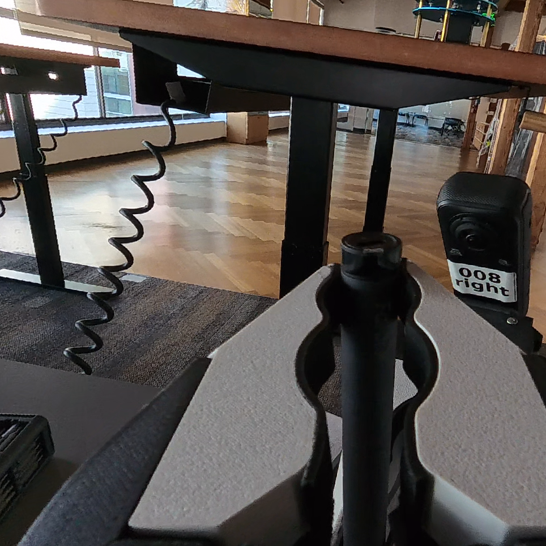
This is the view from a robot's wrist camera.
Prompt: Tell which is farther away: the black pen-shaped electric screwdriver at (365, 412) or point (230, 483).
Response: black pen-shaped electric screwdriver at (365, 412)

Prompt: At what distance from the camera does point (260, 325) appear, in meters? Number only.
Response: 0.107

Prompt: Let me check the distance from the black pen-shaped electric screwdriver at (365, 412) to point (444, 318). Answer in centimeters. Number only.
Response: 4.6

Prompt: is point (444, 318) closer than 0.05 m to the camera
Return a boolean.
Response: False

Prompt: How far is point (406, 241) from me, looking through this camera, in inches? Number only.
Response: 133.4

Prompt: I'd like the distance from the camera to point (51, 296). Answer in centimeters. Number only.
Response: 230.7

